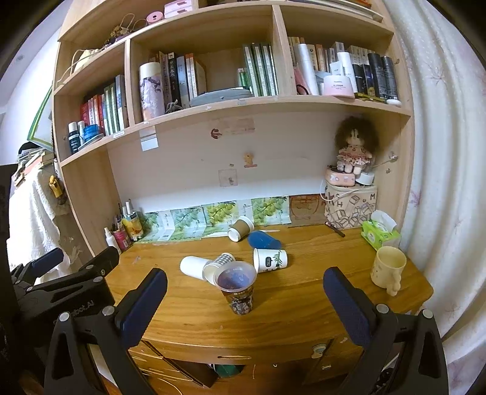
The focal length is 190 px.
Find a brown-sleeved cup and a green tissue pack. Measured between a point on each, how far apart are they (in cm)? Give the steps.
Brown-sleeved cup: at (239, 228), depth ≈ 66.3 cm
Green tissue pack: at (380, 233), depth ≈ 48.1 cm
Gap across the image ≈ 44.5 cm
Depth gap = 66.3 − 48.1 = 18.2 cm
Straight-line distance = √(gap across the image² + depth gap²) = √(44.5² + 18.2²) = 48.1 cm
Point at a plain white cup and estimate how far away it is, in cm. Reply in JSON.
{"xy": [191, 266], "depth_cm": 50.3}
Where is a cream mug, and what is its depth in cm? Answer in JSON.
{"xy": [387, 269], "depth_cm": 34.1}
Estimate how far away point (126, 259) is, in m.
0.63
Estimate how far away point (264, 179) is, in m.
0.72
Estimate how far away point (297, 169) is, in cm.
70.2
